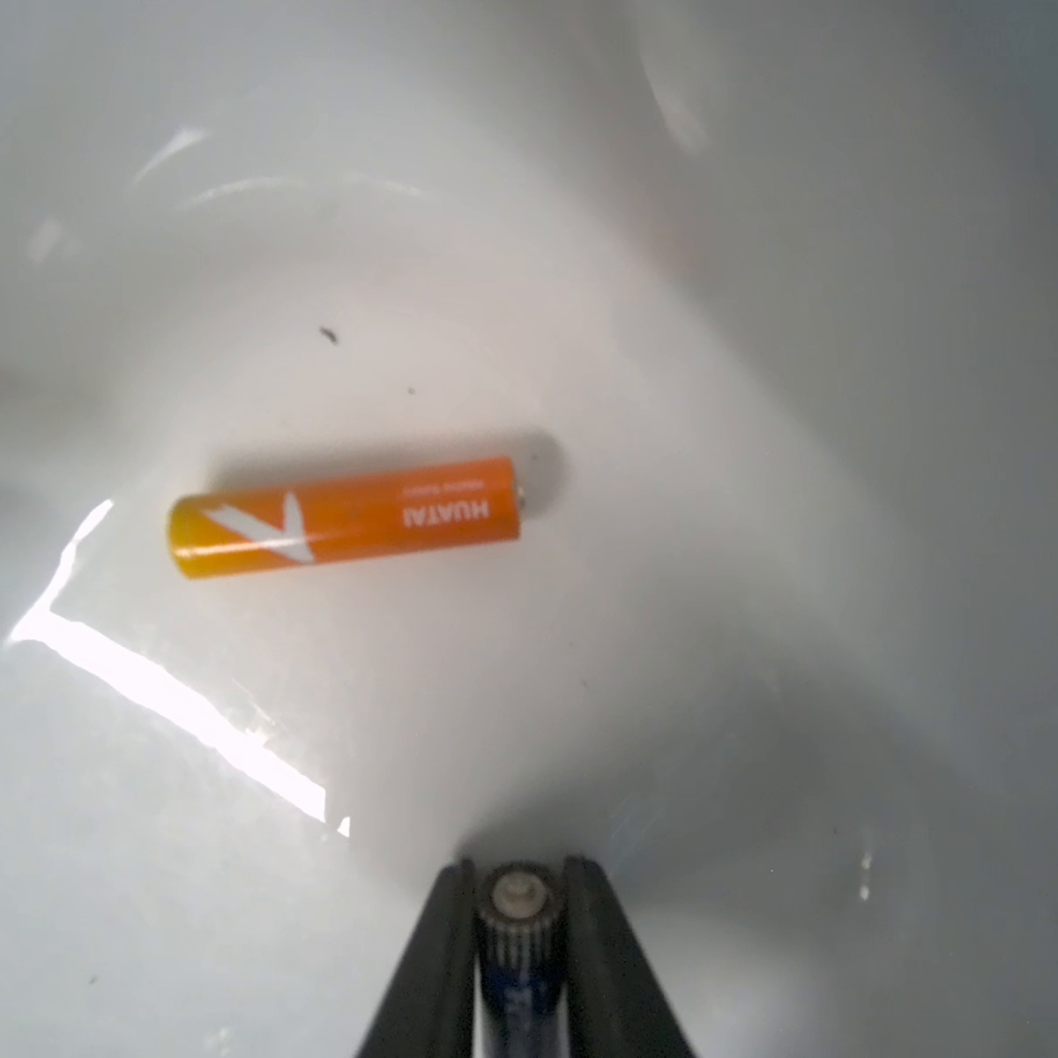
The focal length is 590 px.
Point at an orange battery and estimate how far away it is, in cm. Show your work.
Pixel: (454, 504)
Edge pixels: (169, 541), (519, 497)
Span in pixels = √((519 - 169)² + (541 - 497)²) = 353 px
Physical span ≈ 4.3 cm
Depth = focal length · physical span / span in pixels = 590 · 4.3 / 353 = 7.2 cm
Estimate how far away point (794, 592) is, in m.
0.087
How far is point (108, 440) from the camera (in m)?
0.078
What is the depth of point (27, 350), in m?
0.075
